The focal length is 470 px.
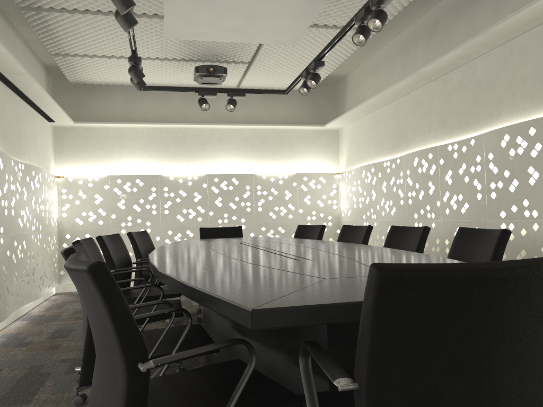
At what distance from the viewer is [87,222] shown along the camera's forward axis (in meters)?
5.65

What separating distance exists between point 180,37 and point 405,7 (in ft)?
6.86

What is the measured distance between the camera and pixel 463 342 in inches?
30.1

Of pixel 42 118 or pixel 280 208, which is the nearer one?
pixel 42 118

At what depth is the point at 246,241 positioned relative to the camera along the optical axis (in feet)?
11.4

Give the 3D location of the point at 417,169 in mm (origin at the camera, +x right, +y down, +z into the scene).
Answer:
(1369, -322, 4423)

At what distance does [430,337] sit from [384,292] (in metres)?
0.12

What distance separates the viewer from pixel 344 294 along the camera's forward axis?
1037 millimetres

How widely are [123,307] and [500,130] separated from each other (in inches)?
123

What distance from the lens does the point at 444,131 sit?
411cm

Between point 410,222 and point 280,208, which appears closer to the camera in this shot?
point 410,222

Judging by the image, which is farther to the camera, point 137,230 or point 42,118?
point 137,230

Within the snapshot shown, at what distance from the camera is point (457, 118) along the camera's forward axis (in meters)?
3.92

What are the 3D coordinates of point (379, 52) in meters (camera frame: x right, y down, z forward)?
(1.22, -1.70, 5.29)

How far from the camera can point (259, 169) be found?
631cm

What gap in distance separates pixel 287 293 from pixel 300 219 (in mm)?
5204

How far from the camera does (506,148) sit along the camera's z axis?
129 inches

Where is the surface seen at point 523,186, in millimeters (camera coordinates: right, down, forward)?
(1683, -112, 3146)

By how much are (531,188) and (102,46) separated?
12.6 ft

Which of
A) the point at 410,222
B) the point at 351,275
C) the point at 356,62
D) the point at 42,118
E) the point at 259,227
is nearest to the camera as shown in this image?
the point at 351,275

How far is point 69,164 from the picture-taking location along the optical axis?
5.78 m

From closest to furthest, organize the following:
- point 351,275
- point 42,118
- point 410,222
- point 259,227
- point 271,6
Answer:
point 351,275 → point 271,6 → point 410,222 → point 42,118 → point 259,227

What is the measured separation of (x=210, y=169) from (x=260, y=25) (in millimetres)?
3117
